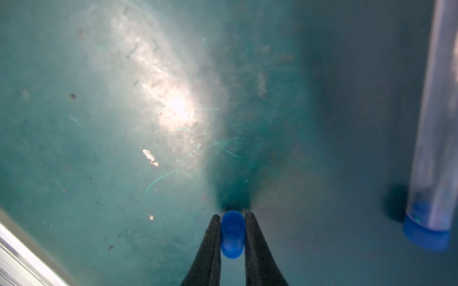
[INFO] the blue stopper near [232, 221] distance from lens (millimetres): 87
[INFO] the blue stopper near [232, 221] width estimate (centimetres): 1.3
